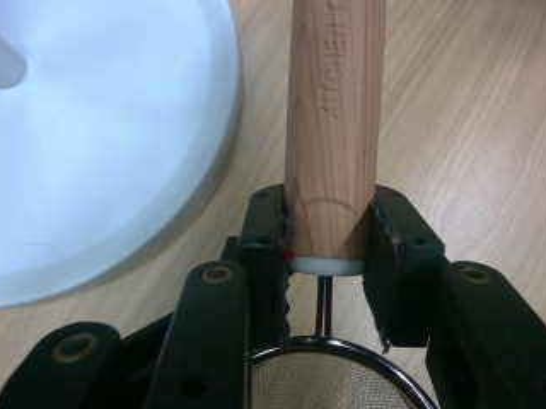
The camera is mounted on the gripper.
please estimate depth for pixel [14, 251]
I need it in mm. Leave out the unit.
155
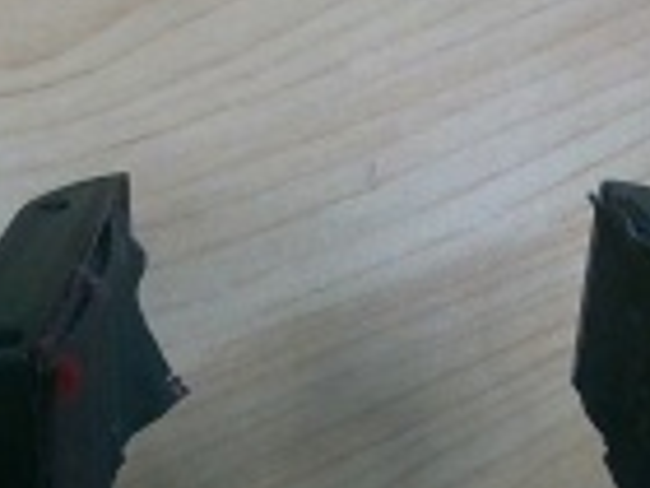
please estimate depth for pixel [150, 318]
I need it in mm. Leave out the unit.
122
